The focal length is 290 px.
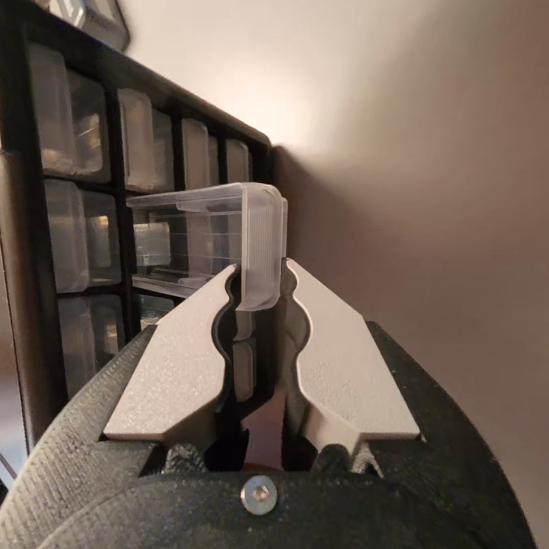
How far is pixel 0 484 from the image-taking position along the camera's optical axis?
2640 mm

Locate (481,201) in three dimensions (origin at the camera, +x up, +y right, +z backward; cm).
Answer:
(4.8, 14.1, -21.4)

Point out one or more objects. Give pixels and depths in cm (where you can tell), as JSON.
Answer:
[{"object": "clear plastic drawer", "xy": [212, 238]}, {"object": "black cabinet", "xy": [23, 212], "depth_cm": 12.8}]

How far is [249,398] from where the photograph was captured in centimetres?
27.6

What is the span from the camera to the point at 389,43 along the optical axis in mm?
242

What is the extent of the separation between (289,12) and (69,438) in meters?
0.354

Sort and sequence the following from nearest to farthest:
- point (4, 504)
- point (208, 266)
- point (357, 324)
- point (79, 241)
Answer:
point (4, 504) < point (357, 324) < point (79, 241) < point (208, 266)

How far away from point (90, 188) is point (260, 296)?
114 millimetres

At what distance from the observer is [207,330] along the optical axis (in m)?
0.090

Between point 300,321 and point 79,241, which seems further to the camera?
point 79,241

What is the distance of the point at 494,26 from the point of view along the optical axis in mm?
209

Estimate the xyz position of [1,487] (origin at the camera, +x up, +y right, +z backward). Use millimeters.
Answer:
(-2125, -2706, -2597)

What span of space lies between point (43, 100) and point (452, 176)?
248 millimetres

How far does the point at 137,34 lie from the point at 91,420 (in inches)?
19.77

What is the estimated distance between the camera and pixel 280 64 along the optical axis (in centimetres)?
29.2

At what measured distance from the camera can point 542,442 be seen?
19.8 cm

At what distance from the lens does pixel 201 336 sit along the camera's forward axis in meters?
0.088

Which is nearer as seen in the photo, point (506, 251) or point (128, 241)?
point (128, 241)
